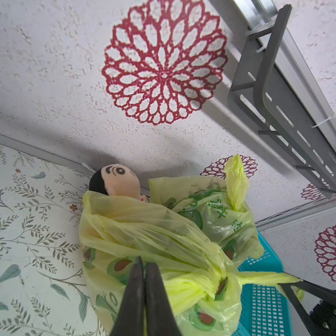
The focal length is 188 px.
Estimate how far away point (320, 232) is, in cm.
71.0
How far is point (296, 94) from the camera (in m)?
0.32
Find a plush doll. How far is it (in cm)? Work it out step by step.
Position in the image: (117, 180)
Edges: (91, 176), (139, 183)
Size in the image = √((139 - 91)² + (183 - 176)²) = 49 px
True size ≈ 10.2 cm
Depth = focal length × true size / size in the image = 188 × 10.2 / 49 = 39.1 cm
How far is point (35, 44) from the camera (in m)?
0.24
